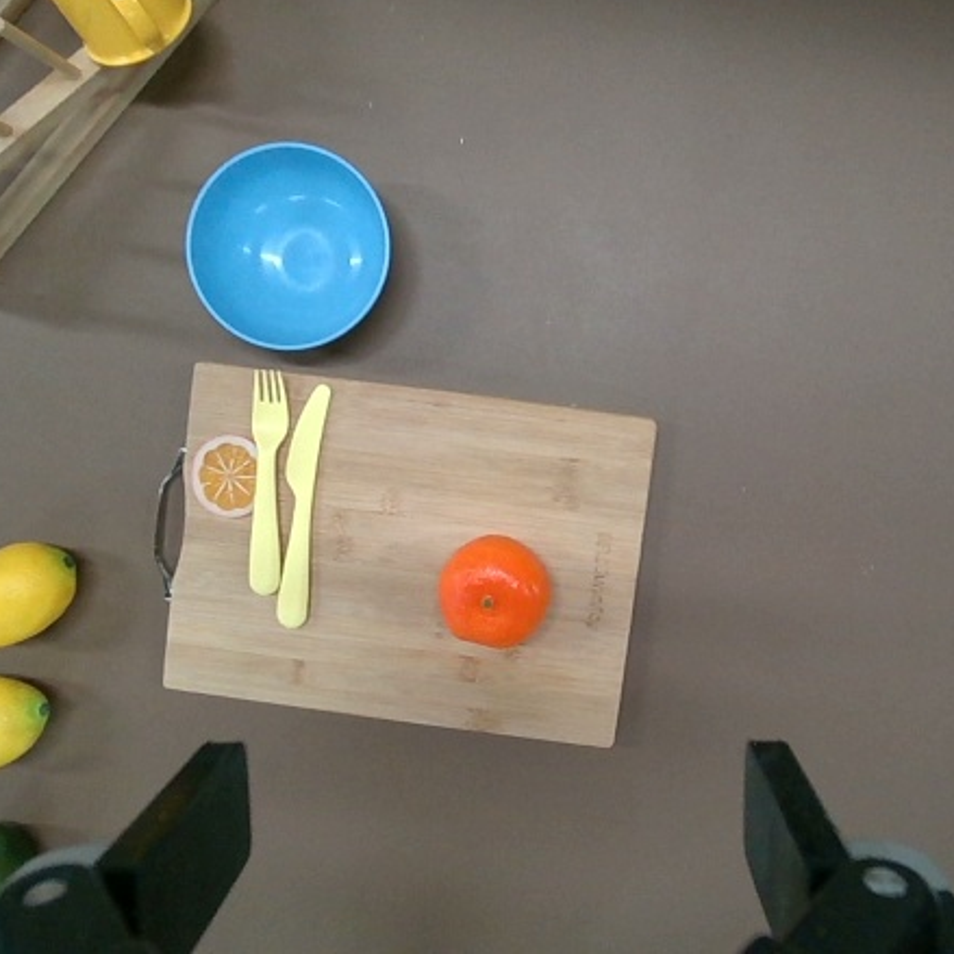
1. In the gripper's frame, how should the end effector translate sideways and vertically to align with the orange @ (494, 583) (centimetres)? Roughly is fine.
3 cm to the left, 6 cm down
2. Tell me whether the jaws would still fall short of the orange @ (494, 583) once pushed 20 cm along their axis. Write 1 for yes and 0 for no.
1
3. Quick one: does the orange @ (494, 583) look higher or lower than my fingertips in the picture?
higher
